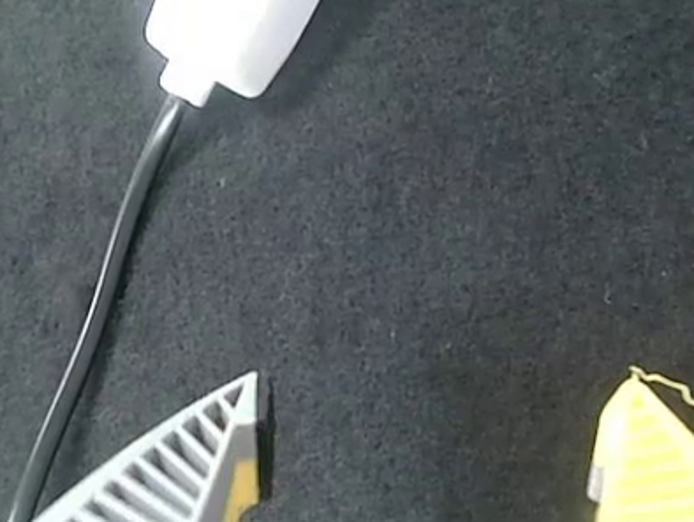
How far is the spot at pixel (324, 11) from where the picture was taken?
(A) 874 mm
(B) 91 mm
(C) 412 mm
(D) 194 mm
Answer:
D
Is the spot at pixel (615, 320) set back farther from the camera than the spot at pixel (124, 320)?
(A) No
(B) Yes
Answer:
A
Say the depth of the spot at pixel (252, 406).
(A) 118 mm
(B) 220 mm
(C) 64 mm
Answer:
A
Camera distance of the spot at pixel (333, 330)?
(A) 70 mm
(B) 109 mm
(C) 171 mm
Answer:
C
